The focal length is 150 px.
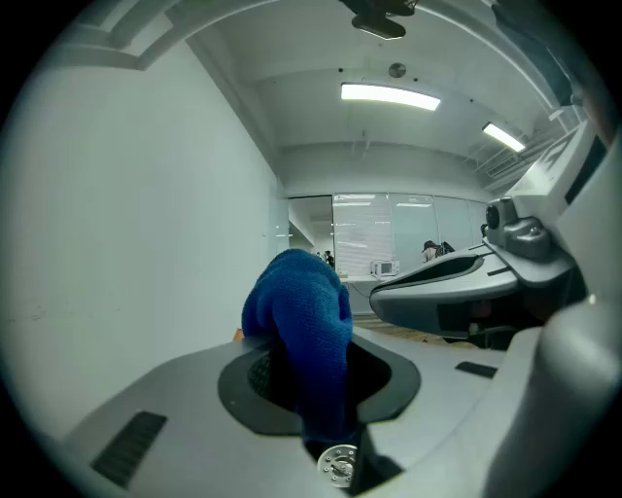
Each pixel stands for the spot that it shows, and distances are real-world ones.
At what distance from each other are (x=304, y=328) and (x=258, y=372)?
0.032 m

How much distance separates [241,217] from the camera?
135.1 cm

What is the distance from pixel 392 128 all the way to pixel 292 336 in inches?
137.24

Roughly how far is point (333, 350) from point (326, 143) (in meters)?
3.402

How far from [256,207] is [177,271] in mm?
1183

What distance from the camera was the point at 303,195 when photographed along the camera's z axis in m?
2.789

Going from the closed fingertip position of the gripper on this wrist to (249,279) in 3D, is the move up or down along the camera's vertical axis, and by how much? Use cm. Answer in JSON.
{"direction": "down", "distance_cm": 24.2}

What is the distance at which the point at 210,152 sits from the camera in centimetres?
86.3

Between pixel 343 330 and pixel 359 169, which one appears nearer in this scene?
pixel 343 330

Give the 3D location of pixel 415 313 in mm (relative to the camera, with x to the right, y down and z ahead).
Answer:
(59, 36, 72)

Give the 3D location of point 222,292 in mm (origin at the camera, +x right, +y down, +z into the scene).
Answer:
(-719, 322, 1022)

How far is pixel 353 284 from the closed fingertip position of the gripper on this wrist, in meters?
2.528

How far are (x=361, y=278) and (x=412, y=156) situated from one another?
113.37 inches

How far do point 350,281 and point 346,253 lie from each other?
602 mm

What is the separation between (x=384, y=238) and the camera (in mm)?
2727

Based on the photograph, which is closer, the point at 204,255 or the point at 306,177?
the point at 204,255

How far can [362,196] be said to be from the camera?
281.8cm

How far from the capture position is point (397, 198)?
9.042ft

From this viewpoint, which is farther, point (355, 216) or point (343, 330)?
point (355, 216)

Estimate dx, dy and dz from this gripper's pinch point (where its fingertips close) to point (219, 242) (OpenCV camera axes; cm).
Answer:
(-74.6, -12.0, 91.9)

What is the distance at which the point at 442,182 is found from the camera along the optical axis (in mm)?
2549

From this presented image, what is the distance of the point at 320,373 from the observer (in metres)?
0.065

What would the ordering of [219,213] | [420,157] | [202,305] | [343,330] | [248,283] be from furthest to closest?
[420,157], [248,283], [219,213], [202,305], [343,330]

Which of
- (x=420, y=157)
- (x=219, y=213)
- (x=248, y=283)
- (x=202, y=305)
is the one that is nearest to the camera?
(x=202, y=305)

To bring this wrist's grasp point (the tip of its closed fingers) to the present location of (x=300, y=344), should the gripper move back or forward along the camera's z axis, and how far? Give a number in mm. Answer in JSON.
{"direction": "back", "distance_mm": 42}

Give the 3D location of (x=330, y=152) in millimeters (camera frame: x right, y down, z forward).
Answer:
(345, -2004, 2631)

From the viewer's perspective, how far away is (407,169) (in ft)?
8.476
